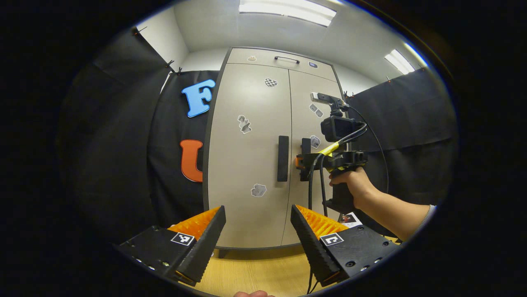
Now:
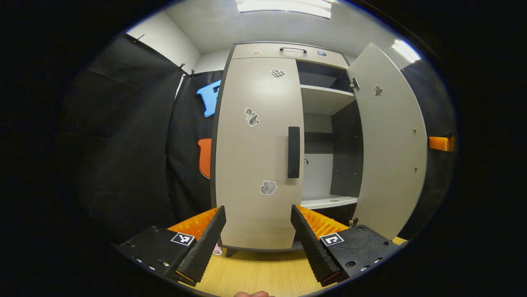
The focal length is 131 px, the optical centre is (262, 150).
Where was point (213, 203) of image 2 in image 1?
[205, 205]
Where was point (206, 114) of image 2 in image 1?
[189, 115]
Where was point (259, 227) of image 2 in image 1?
[250, 227]
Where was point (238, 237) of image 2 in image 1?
[230, 238]
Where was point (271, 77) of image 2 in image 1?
[264, 86]
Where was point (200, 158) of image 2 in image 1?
[182, 159]
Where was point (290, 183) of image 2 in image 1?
[279, 186]
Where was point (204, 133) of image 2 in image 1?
[186, 134]
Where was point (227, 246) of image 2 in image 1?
[219, 246]
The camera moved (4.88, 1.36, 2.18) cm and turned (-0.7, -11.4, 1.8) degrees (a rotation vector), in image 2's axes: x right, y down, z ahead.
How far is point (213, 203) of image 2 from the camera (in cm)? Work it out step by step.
Same point in image 1: (205, 205)
Lens distortion: too large to triangulate
Estimated depth ≈ 33.7 cm
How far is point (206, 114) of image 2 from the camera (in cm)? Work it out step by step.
Same point in image 1: (189, 115)
Lens distortion: too large to triangulate
Estimated depth ≈ 80.5 cm
